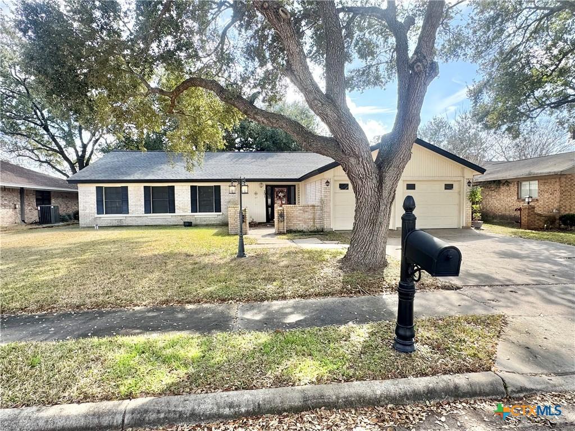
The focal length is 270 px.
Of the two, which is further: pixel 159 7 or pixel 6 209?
pixel 6 209

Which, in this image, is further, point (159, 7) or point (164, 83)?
point (164, 83)

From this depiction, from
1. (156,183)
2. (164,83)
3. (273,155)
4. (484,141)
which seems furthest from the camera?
(484,141)

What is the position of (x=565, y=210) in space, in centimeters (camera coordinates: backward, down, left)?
(-1330, -23, -1343)

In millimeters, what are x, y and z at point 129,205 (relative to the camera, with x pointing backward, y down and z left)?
(-14969, -535, 8574)

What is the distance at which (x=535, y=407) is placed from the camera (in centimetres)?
201

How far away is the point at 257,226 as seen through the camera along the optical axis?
14.1 meters

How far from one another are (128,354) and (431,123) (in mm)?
38727

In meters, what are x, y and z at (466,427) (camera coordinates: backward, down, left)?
(-1.83, 1.41, -1.19)

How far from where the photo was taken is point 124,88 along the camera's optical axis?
6.91 m

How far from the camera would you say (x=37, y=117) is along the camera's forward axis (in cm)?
2239

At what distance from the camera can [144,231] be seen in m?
12.5

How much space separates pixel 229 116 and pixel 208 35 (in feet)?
7.42

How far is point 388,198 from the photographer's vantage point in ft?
18.0

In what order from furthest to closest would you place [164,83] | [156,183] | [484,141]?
[484,141] > [156,183] > [164,83]

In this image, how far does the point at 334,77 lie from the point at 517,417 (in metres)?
5.63

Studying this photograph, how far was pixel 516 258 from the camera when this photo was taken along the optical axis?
21.9ft

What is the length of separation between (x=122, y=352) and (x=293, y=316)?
187 cm

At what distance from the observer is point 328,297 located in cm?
418

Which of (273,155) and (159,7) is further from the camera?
(273,155)

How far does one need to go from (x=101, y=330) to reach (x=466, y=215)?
45.2 feet

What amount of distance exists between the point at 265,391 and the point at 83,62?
7649 millimetres

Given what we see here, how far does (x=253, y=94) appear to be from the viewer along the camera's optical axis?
305 inches
